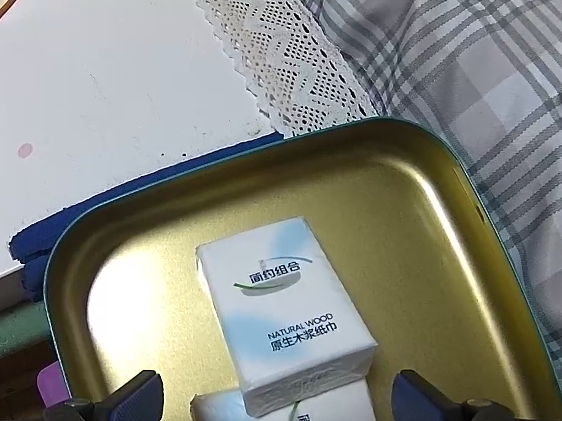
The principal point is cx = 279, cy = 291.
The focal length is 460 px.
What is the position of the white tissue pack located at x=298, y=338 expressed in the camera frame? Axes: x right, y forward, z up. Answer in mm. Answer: (6, 159, -22)
